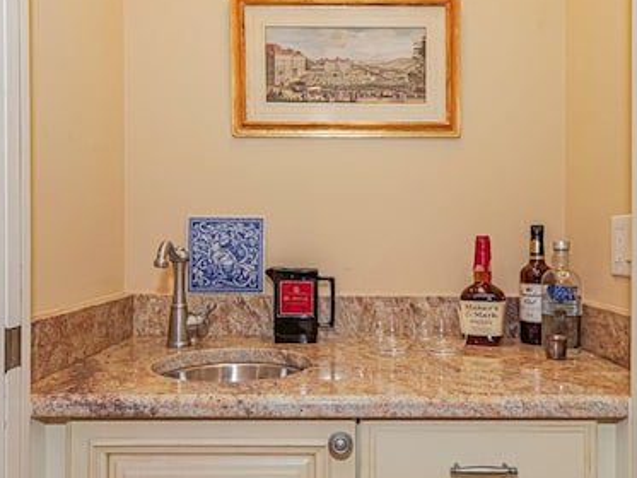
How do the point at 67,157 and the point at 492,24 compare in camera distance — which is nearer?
the point at 67,157

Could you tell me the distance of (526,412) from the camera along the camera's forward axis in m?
1.03

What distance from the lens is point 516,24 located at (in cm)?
163

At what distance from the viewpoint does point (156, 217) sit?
1.68 metres

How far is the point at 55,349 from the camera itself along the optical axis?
123cm

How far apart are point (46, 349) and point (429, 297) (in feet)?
3.03

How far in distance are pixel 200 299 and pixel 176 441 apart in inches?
24.7

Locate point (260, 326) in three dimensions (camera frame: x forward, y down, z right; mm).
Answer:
(1666, 234, -152)

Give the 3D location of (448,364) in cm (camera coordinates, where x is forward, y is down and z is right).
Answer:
(130, 27, 28)

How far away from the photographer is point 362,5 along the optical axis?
1.64 metres

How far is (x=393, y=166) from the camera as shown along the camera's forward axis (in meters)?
1.65

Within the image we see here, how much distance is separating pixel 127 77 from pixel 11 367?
3.15 feet

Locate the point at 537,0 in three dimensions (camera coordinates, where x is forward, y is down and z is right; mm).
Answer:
(1623, -639, 587)

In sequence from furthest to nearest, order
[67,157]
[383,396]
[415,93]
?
[415,93] → [67,157] → [383,396]

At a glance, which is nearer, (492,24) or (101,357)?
(101,357)

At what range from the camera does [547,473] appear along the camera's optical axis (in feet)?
3.42

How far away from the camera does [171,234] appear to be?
5.52ft

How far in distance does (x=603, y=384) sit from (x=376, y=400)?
41 centimetres

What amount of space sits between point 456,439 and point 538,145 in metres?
0.90

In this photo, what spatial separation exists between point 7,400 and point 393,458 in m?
0.61

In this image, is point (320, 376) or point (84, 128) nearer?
point (320, 376)

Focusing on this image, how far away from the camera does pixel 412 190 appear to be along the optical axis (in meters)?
1.65

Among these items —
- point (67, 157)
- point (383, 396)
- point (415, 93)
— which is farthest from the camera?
point (415, 93)
